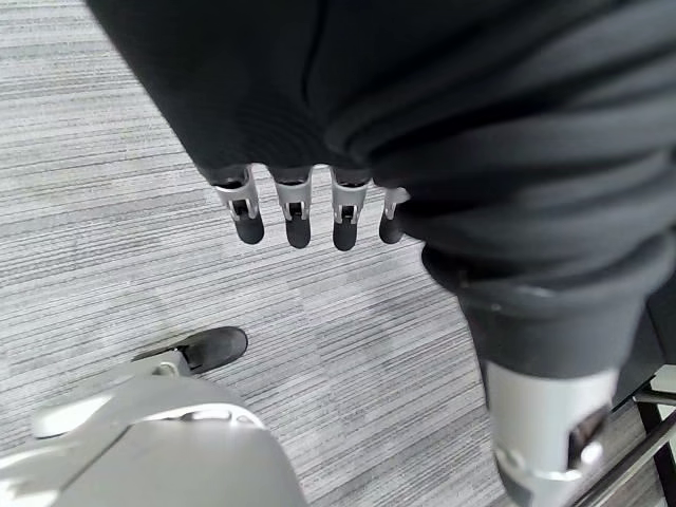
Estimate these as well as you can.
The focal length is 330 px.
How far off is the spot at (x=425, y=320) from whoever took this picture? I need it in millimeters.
Roughly 753mm
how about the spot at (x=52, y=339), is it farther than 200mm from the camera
Yep
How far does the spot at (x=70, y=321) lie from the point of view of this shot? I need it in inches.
Roughly 20in
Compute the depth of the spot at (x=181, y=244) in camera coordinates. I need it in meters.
Roughly 0.58m
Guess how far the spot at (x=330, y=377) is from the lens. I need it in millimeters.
Roughly 659mm
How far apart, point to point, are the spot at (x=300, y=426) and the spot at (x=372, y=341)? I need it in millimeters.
Roughly 217mm
